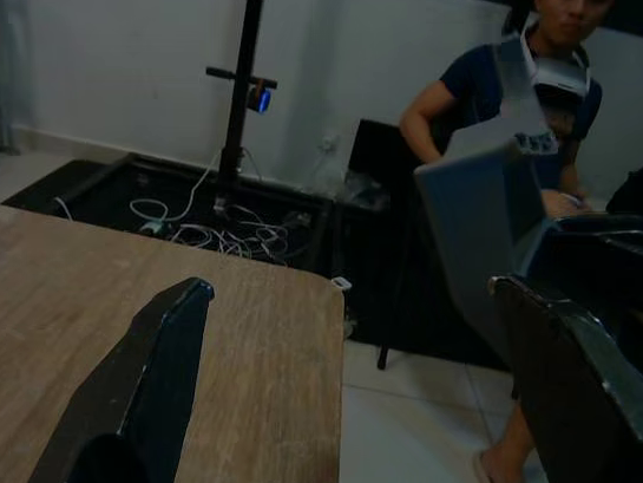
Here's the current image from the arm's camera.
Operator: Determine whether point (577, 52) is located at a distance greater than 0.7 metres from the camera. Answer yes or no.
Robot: Yes.
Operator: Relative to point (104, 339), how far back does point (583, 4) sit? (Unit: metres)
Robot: Around 0.768 metres.
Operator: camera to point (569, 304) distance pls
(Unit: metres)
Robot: Around 0.085 metres.
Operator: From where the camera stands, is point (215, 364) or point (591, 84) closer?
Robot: Point (215, 364).
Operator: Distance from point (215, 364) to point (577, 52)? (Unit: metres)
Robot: Around 1.250 metres.
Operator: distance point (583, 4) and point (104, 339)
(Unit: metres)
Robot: Around 1.193 metres.
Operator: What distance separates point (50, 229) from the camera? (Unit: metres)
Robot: Around 0.361 metres.
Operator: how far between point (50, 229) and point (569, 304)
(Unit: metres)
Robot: Around 0.374 metres.
